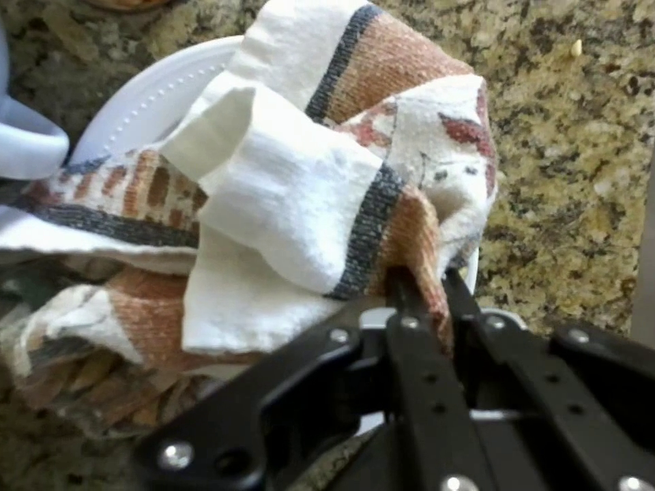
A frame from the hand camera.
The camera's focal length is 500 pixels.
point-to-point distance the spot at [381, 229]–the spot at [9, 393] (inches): 8.1
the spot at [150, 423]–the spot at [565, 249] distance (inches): 7.9
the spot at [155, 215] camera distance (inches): 6.8
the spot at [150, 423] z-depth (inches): 7.5
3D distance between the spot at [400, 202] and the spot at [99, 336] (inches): 4.1
